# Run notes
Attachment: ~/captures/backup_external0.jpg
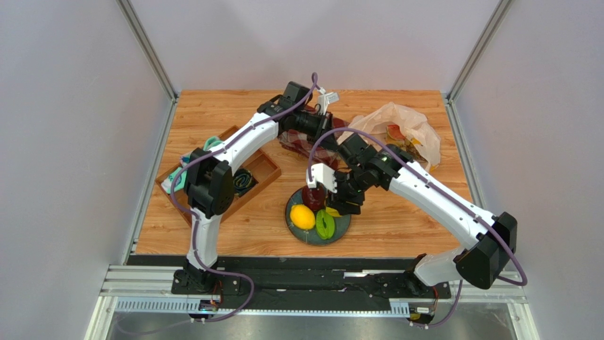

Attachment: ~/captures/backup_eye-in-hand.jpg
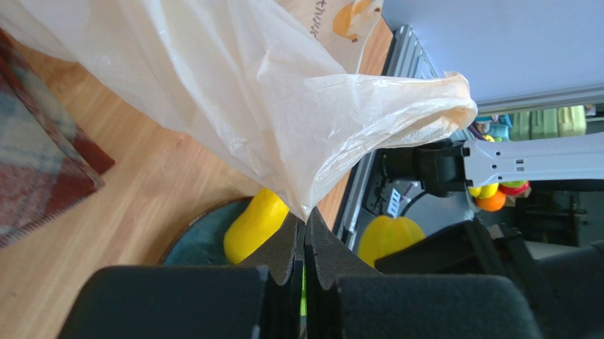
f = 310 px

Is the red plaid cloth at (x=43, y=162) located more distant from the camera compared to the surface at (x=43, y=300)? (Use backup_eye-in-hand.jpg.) No.
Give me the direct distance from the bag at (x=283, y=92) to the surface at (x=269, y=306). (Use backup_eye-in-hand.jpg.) 9.3 cm.
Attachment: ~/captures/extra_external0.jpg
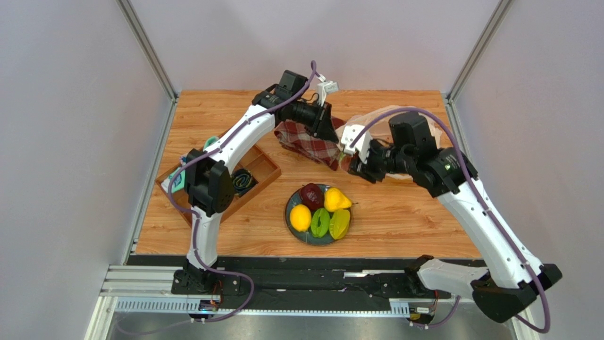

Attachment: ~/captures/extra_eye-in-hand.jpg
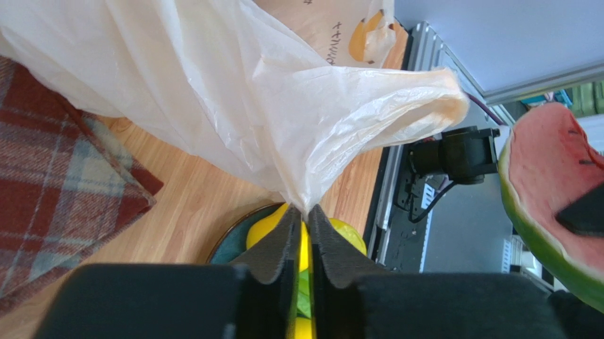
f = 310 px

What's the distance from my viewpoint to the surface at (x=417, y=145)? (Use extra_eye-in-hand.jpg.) 54.6 cm.
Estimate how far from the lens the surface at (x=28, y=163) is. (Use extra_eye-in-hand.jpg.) 23.2 cm.
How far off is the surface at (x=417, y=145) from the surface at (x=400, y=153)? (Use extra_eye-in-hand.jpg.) 3.5 cm.
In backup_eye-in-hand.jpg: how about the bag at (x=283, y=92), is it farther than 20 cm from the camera No.
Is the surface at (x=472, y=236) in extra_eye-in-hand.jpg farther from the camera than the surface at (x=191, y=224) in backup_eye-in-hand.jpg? Yes.
